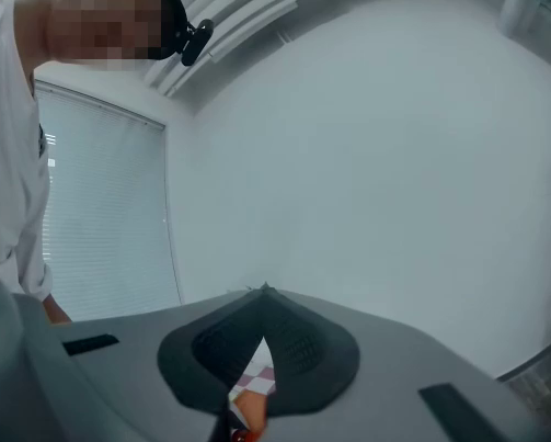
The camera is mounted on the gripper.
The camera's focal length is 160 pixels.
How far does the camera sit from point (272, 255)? approx. 89.6 cm
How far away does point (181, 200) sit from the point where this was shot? approx. 110.5 cm
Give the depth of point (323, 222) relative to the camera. approx. 77.0 cm
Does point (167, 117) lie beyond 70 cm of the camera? yes
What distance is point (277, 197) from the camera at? approx. 88.3 cm
